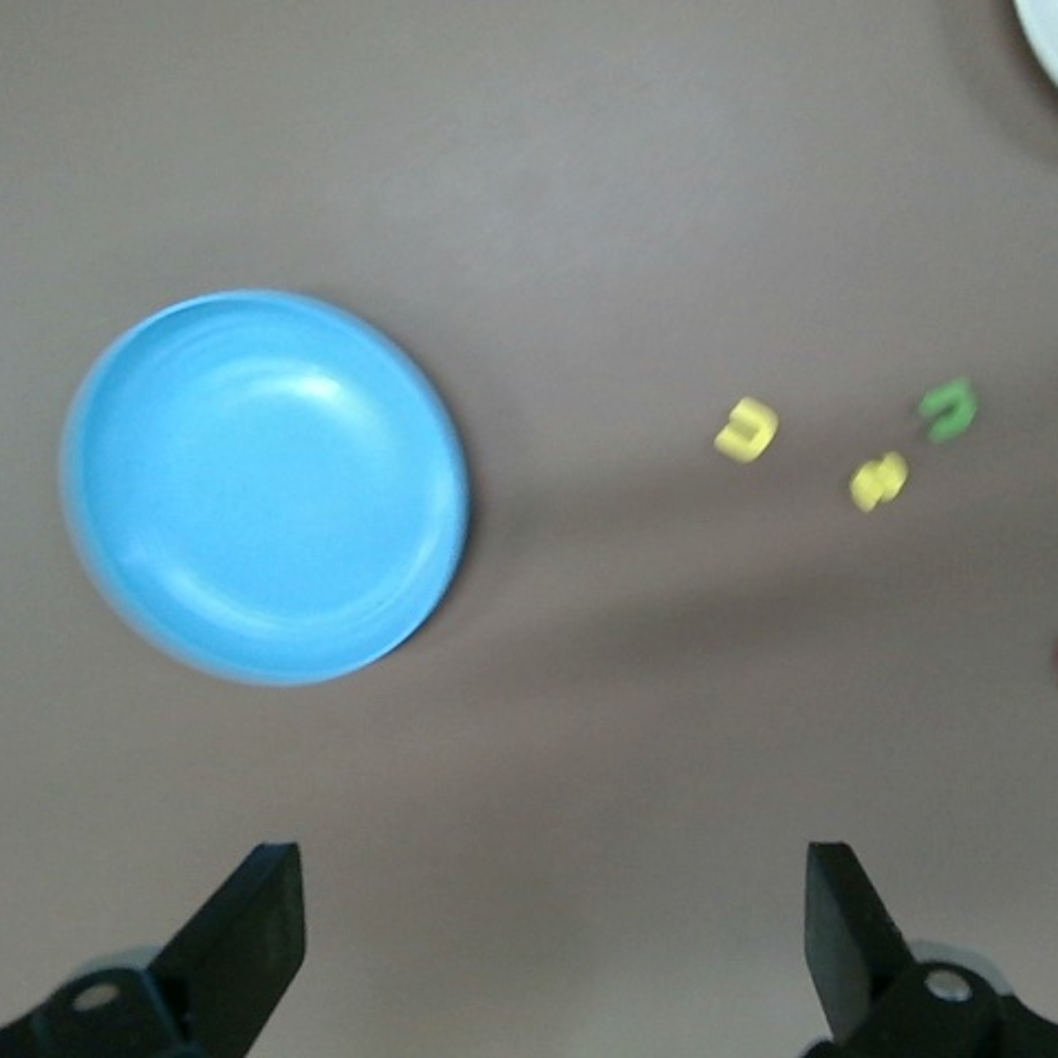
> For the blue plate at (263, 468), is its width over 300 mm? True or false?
False
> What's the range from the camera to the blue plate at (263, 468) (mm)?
436 mm
